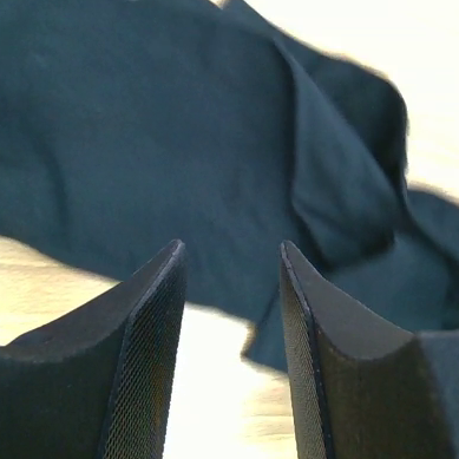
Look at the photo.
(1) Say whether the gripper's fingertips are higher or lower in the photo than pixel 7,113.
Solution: The gripper's fingertips are lower in the photo.
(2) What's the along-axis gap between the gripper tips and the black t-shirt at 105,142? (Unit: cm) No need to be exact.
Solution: Around 12cm forward.
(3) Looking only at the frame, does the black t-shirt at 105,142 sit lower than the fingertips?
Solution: No.
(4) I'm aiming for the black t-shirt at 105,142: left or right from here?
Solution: Easy: left.
